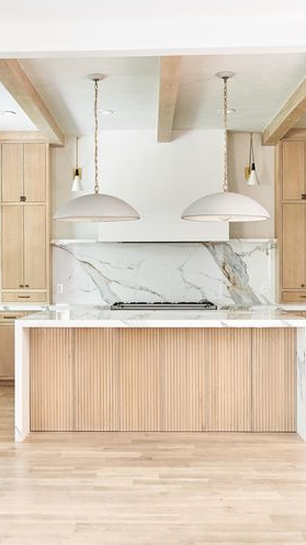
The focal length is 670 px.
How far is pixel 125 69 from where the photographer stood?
4.98 m

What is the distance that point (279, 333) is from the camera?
4921 millimetres

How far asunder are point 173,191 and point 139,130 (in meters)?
0.73

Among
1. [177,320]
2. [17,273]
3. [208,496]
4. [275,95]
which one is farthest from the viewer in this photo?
[17,273]

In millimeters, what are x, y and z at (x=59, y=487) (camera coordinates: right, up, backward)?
(-503, -1156, -3571)

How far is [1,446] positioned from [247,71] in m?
3.22

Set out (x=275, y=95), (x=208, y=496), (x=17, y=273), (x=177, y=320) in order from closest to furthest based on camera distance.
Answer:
(x=208, y=496)
(x=177, y=320)
(x=275, y=95)
(x=17, y=273)

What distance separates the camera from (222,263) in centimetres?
729

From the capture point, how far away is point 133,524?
3009 mm

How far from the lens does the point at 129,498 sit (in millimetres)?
3386

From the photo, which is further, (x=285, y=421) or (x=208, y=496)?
(x=285, y=421)

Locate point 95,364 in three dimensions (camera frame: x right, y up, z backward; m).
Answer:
(-0.42, -0.68, -4.95)

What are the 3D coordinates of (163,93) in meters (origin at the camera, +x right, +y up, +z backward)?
(0.08, 1.32, -5.06)

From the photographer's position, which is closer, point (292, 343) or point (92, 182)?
point (292, 343)

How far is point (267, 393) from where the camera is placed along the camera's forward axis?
492 cm

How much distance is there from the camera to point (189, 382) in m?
4.95

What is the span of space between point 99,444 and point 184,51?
2600 millimetres

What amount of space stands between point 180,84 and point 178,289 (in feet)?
8.36

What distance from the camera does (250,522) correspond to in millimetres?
3036

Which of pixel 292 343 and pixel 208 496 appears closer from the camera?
pixel 208 496

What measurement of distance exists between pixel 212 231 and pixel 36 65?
8.90 ft

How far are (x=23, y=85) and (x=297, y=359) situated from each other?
2.83 metres

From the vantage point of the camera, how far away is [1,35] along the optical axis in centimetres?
408
